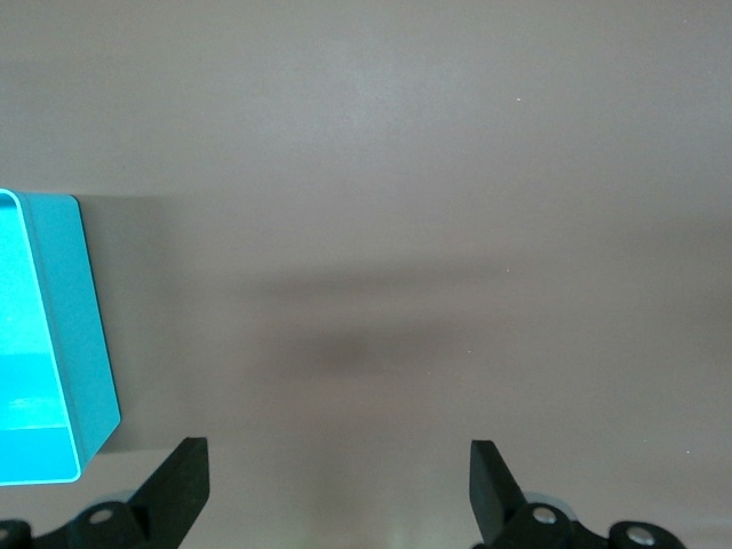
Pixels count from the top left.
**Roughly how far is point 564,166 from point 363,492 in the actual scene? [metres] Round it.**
About 0.50 m.

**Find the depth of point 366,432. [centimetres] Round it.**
About 60 cm.

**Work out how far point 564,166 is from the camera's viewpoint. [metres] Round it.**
About 0.51 m.

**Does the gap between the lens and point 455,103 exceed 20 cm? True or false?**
True.

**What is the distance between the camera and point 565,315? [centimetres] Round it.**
About 56 cm.

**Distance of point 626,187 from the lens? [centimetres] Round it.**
About 52 cm.

